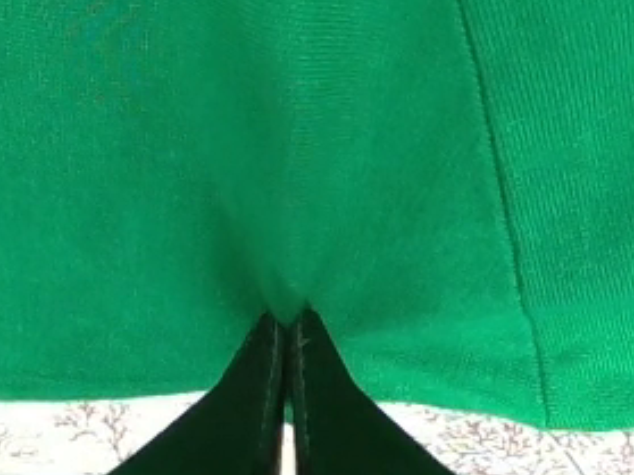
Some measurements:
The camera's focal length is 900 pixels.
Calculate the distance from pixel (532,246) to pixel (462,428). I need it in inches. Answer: 1.9 in
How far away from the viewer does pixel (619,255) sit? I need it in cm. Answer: 13.6 cm
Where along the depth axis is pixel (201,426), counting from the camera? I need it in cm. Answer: 9.5 cm
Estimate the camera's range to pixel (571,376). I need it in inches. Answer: 6.0 in
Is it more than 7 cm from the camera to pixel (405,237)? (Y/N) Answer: Y
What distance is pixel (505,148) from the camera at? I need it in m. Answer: 0.128 m
